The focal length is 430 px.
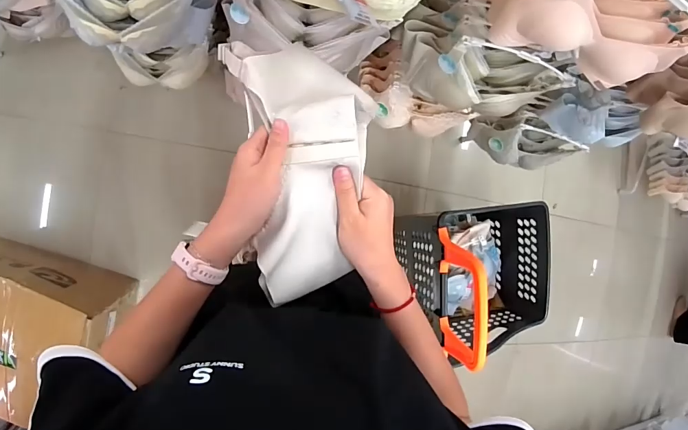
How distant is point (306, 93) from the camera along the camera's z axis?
43.8cm

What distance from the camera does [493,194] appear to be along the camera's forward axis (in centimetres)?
177.1

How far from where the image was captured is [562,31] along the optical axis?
519 millimetres

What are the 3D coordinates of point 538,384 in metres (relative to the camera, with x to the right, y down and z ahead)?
(0.998, 0.858, 1.865)

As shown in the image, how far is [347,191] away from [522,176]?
1690mm

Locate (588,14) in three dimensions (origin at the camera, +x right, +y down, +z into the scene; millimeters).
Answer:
(341, -260, 460)

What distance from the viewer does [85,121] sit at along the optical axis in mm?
1264

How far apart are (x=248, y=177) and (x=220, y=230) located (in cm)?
5.5

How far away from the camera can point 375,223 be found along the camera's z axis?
410 millimetres

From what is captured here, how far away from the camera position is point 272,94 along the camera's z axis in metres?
0.404

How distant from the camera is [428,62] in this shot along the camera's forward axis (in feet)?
2.658

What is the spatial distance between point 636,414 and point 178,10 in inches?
123.61

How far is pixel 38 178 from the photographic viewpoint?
1194 millimetres

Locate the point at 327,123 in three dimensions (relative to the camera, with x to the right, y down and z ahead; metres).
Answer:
(-0.015, -0.087, 0.398)

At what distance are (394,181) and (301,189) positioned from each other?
1275 mm

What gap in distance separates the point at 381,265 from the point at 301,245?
80mm

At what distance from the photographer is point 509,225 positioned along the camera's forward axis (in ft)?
4.429
